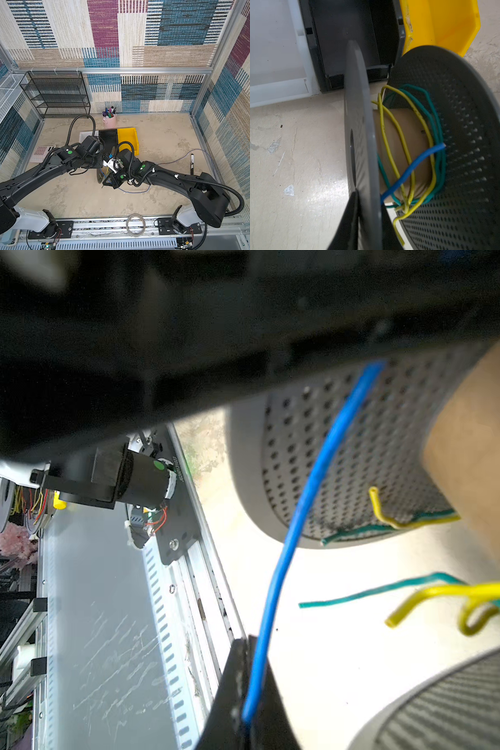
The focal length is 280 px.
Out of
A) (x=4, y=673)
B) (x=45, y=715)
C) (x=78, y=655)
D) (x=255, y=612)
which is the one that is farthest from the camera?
(x=4, y=673)

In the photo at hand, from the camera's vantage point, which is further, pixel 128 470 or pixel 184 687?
pixel 128 470

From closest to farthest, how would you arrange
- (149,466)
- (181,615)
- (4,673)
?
(181,615) < (149,466) < (4,673)

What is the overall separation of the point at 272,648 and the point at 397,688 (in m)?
0.10

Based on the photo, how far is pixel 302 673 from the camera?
0.721ft

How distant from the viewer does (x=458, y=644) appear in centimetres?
16.2

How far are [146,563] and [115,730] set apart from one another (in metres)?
0.20

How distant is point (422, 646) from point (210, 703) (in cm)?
20.0

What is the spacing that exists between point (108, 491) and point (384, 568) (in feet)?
0.93

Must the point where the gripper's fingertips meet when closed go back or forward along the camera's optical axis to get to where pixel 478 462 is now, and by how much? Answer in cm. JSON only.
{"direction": "back", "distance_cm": 2.7}

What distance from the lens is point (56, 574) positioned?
620 mm

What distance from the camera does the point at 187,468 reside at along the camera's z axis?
37.0 cm

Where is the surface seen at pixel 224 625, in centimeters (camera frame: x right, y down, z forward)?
(-2.6, 11.7, 28.3)

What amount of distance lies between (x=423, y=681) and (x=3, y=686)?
931 millimetres

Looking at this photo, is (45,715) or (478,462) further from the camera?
(45,715)

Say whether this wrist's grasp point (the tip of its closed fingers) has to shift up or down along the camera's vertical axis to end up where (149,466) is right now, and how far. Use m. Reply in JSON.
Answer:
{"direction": "up", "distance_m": 0.089}

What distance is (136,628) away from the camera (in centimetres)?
37.9

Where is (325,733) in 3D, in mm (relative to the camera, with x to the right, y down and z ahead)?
(53, 155, 201)

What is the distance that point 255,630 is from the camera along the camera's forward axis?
25.6 centimetres

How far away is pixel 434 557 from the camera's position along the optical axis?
17.7 cm

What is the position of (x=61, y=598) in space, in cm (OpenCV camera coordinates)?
(-38.6, 18.9, 57.5)

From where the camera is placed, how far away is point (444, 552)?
0.17 m

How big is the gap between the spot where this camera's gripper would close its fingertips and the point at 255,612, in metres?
0.17

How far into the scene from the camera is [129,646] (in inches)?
14.97

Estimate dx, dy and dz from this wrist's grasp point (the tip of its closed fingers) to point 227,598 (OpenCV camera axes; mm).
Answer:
(-20, 44, 191)

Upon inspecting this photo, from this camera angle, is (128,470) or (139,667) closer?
(128,470)

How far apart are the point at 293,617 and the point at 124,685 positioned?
11.12 inches
